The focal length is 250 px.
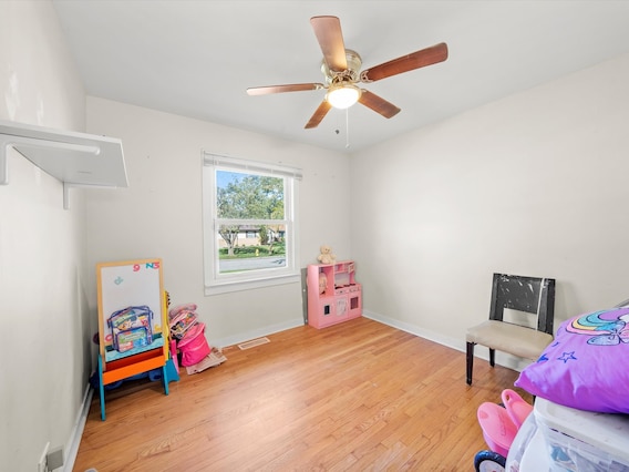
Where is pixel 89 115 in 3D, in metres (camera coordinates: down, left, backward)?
(-1.03, 1.93, -2.22)

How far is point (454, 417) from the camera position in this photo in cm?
172

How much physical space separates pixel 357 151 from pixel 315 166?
740mm

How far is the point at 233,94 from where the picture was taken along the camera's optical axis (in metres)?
2.23

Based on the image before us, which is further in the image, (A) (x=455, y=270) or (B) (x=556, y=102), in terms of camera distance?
(A) (x=455, y=270)

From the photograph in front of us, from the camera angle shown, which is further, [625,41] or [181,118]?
[181,118]

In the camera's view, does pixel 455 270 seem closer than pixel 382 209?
Yes

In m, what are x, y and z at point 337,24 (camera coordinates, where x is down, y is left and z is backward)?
(-0.98, -0.11, -1.18)

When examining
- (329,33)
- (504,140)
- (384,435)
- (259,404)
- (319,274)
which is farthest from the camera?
(319,274)

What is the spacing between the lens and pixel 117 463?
1.44 metres

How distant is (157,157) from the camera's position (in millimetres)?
2514

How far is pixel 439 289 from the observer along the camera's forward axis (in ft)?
9.31

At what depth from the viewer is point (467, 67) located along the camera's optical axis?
6.09 feet

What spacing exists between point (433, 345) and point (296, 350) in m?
1.50

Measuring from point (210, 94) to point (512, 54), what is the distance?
2322 mm

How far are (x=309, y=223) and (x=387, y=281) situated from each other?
52.1 inches

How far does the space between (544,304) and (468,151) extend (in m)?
1.53

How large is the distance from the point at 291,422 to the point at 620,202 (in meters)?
2.77

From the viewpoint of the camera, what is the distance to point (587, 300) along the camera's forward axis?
1907mm

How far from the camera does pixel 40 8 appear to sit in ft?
3.90

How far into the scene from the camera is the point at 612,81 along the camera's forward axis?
177cm

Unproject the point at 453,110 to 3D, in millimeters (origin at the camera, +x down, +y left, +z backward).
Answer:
(-1263, -1399, -2523)

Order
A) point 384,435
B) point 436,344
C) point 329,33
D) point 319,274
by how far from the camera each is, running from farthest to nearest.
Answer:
point 319,274 > point 436,344 > point 384,435 > point 329,33
